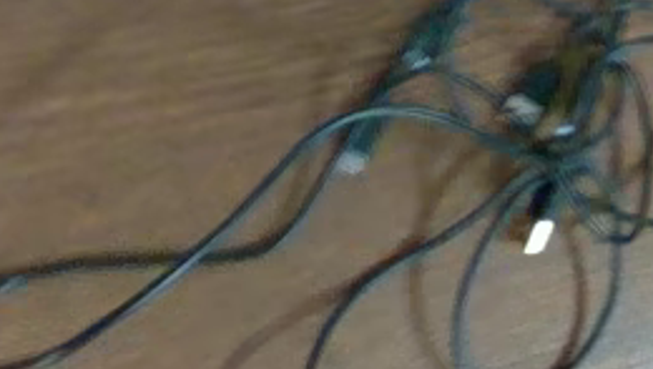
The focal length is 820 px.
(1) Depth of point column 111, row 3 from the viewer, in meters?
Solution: 0.30 meters or so.
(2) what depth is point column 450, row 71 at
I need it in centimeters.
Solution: 33 centimeters from the camera.
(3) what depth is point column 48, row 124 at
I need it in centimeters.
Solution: 29 centimeters, roughly.
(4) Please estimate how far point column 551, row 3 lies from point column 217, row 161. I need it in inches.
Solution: 6 inches or so.
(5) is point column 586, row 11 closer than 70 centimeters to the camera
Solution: Yes
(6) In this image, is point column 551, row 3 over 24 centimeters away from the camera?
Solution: Yes
